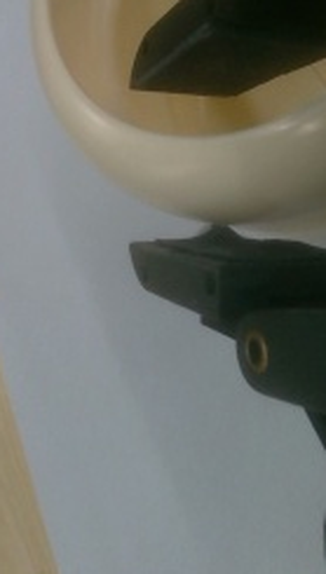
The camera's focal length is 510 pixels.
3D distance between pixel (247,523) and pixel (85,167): 14.8 centimeters
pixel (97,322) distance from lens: 21.3 centimeters
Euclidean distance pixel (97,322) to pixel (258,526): 9.3 centimeters
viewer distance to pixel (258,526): 18.6 centimeters
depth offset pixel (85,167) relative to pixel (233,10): 14.8 centimeters
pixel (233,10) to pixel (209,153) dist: 2.0 centimeters
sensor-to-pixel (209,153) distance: 7.4 centimeters
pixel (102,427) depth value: 21.3 centimeters
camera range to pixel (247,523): 18.8 centimeters
